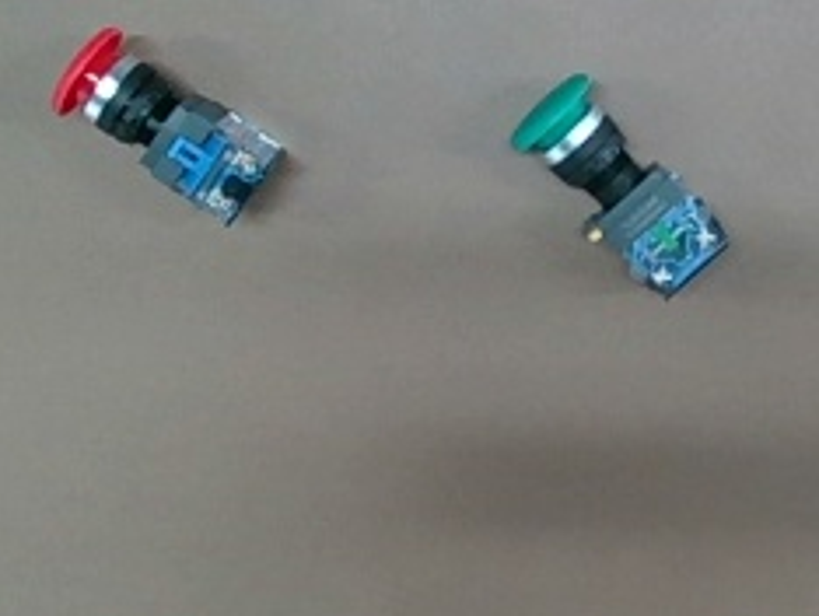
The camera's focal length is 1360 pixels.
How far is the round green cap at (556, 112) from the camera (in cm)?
50.0
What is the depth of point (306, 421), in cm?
54.3
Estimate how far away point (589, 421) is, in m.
0.543
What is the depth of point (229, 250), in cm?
53.0
